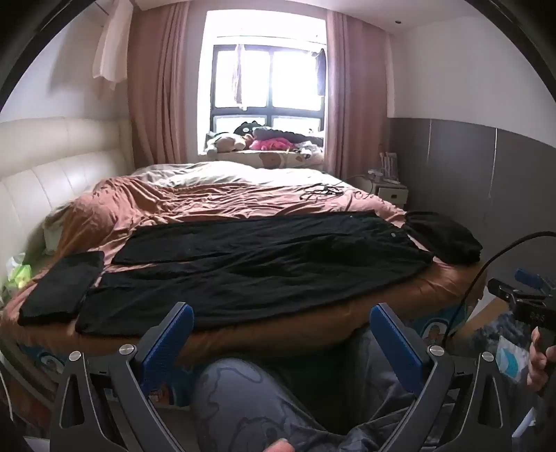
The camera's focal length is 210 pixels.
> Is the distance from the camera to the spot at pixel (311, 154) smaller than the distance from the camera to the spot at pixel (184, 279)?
No
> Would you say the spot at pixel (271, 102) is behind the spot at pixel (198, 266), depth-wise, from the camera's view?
Yes
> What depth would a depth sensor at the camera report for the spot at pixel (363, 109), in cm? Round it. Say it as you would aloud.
One hundred sixty-one centimetres
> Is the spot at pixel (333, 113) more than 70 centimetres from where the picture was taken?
Yes
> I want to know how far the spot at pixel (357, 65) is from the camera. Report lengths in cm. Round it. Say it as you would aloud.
One hundred forty centimetres
